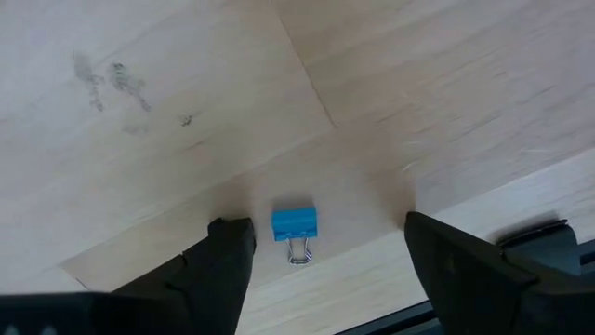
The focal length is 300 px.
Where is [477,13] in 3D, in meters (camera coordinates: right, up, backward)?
(0.043, 0.038, -0.073)

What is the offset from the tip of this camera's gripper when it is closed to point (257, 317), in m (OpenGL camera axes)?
(-0.027, -0.039, -0.008)

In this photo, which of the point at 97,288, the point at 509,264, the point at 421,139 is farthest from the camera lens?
the point at 97,288

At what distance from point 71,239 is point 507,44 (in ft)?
0.462

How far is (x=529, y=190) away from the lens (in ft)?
0.316

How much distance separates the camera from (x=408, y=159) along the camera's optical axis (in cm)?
9.0

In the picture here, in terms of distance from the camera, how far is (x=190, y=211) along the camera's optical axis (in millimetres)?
95

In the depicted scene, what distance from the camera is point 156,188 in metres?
0.090

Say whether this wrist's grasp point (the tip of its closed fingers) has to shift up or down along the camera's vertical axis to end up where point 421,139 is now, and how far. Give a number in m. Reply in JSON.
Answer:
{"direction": "up", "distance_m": 0.028}

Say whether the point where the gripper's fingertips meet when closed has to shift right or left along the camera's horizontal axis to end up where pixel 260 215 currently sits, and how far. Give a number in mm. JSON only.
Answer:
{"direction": "left", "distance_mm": 23}

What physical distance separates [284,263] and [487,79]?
8.4 cm

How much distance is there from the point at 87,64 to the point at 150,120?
1.9cm

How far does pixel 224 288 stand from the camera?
76mm

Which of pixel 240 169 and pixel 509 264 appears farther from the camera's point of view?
pixel 240 169

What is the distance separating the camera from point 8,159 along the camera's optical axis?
84mm

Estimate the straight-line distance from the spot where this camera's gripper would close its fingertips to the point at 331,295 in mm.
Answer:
29

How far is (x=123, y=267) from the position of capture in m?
0.104

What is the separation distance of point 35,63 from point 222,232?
6.3cm

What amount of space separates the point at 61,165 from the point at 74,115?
0.017m

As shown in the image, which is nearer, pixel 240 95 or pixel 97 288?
pixel 240 95

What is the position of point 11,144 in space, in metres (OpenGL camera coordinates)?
(-0.080, 0.007, -0.082)

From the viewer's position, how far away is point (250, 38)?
73mm

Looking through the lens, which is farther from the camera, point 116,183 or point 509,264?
point 116,183

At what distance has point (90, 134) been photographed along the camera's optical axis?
8.2 centimetres

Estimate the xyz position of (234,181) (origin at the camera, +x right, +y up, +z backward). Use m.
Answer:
(-0.020, -0.003, -0.091)

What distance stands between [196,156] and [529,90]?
0.095 meters

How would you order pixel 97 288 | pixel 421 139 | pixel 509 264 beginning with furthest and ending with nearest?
1. pixel 97 288
2. pixel 421 139
3. pixel 509 264
